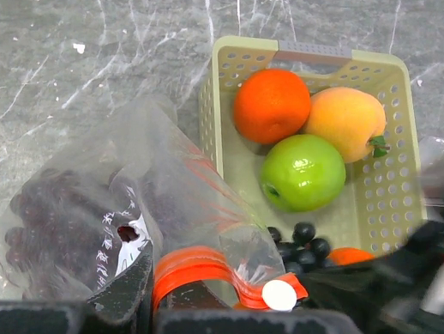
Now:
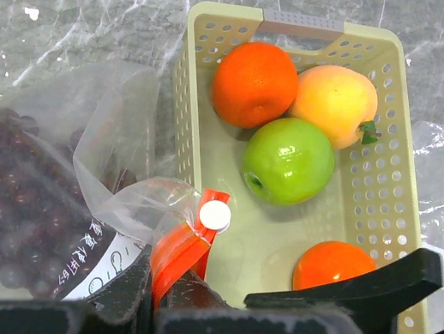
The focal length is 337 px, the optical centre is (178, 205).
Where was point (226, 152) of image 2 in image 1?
[246, 165]
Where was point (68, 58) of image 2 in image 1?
[108, 85]
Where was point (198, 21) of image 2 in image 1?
[221, 52]
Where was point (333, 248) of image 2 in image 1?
[346, 254]
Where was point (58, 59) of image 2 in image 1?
[100, 86]
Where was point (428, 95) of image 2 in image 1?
[440, 113]
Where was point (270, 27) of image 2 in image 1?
[285, 55]
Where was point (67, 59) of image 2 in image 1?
[107, 85]
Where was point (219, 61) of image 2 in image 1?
[239, 85]
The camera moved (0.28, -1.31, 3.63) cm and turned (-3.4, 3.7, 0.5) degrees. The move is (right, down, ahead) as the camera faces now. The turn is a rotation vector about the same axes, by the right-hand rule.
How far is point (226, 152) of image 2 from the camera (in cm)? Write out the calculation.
In image 1: (246, 165)
Lens distortion: small
Without the rotation = (246, 165) rotated by (3.4, -3.7, -0.5) degrees = (224, 145)
Shift in y = 145 - 152 = -7 px, too small to triangulate
Estimated depth ≈ 33.8 cm
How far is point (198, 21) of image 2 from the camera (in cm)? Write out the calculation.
In image 1: (221, 52)
Lens distortion: small
Without the rotation = (221, 52) rotated by (3.4, -3.7, -0.5) degrees = (199, 28)
Shift in y = 28 - 21 = 7 px, too small to triangulate
Estimated depth ≈ 26.3 cm
